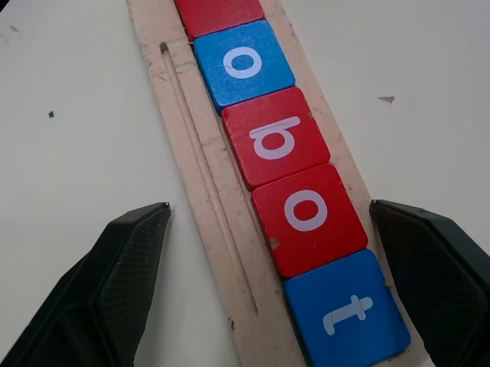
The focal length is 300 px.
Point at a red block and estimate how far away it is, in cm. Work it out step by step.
Location: (218, 14)
Edges: (181, 20), (257, 20)
Size in pixels = 257 - 181 = 76 px
Physical size ≈ 2.8 cm
Distance = focal length * physical size / size in pixels = 300 * 2.8 / 76 = 11.1 cm
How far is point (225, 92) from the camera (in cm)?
10.2
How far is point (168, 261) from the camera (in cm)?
10.2
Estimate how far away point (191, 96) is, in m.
0.106
